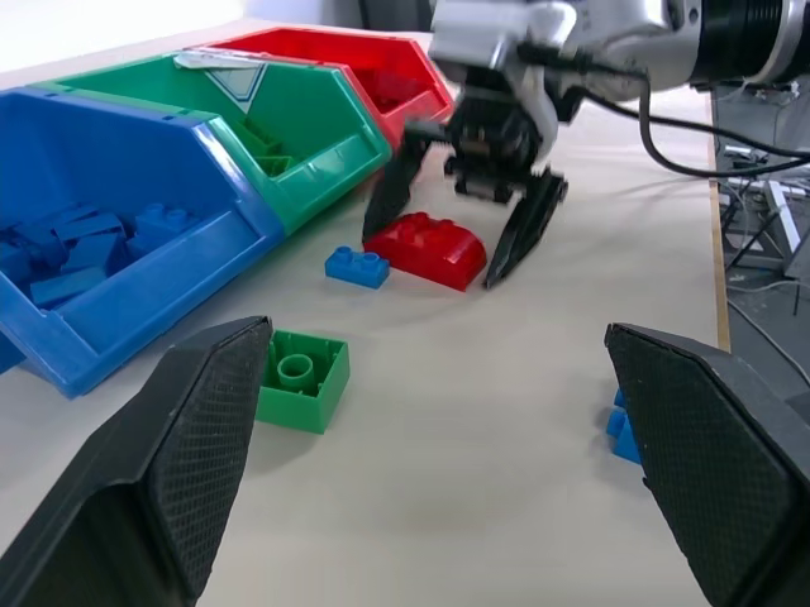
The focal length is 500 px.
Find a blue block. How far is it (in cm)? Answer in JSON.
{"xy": [361, 268], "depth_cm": 25.9}
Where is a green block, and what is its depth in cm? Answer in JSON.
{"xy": [305, 382], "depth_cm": 18.4}
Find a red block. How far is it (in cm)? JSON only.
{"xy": [434, 249], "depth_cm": 25.6}
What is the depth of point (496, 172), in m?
0.279
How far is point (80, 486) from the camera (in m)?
0.056
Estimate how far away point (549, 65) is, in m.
0.219
